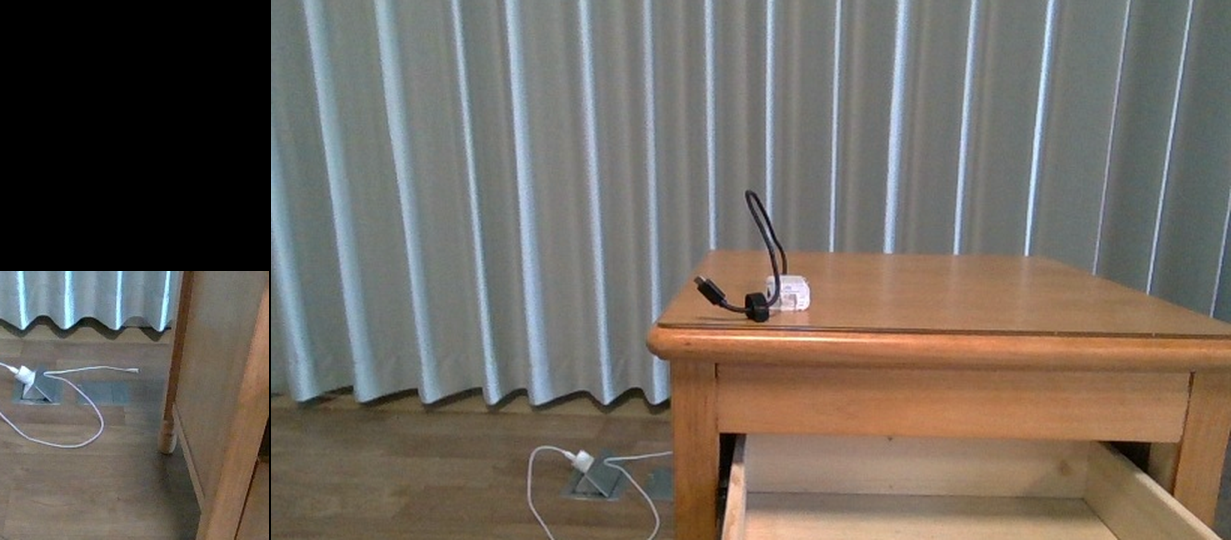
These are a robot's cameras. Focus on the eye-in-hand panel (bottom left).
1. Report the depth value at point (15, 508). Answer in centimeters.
The camera is 85.5cm from point (15, 508).
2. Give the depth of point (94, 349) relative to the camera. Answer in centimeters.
Approximately 146.7cm.
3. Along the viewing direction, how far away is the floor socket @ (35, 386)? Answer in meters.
Somewhere near 1.220m.
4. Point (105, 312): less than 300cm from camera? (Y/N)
Y
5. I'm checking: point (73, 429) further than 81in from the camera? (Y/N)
N
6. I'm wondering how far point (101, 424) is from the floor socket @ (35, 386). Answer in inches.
About 8.6in, straight-line.
